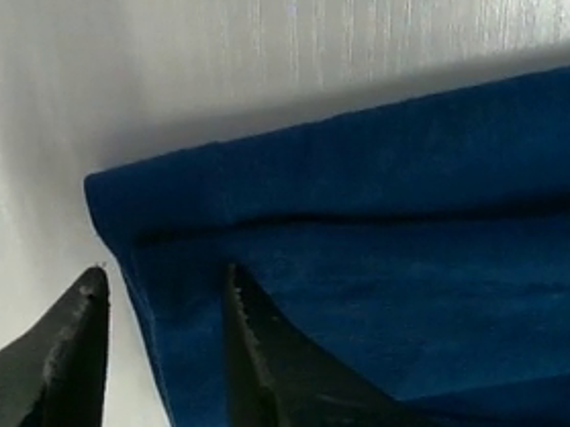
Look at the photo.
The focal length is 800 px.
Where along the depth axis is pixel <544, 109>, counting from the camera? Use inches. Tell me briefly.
The distance from the camera to pixel <544, 109> is 5.8 in.
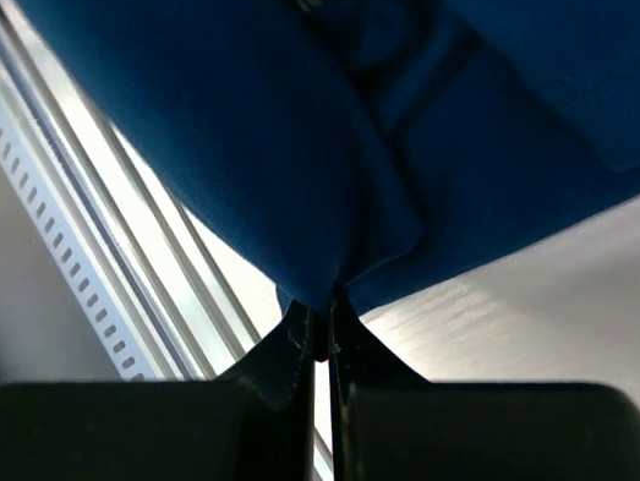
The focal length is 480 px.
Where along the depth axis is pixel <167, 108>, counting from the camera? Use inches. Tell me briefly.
The distance from the camera to pixel <167, 108> is 4.4 in.
